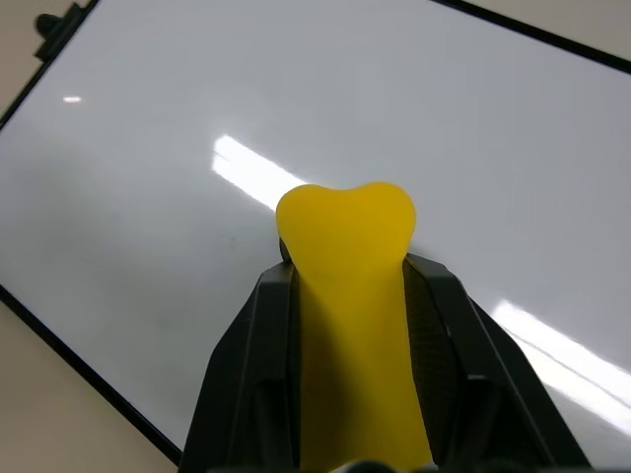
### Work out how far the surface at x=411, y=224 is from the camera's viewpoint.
Estimated at 10.0 centimetres.

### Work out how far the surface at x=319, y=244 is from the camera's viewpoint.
Estimated at 9.6 centimetres.

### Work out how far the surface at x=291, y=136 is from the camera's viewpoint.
Estimated at 13.8 centimetres.

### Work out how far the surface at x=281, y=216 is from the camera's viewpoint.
Estimated at 9.9 centimetres.

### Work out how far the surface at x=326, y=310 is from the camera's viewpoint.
Estimated at 9.0 centimetres.

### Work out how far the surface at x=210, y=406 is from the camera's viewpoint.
Estimated at 6.1 centimetres.

